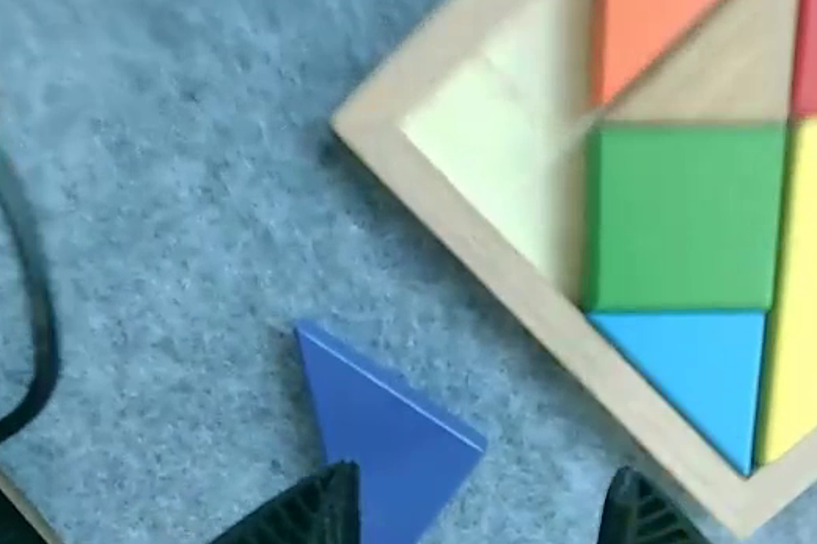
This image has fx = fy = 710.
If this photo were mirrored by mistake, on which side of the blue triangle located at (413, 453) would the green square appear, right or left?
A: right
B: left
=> B
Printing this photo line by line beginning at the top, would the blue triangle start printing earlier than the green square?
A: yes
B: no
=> B
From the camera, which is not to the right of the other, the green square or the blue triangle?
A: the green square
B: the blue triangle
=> B
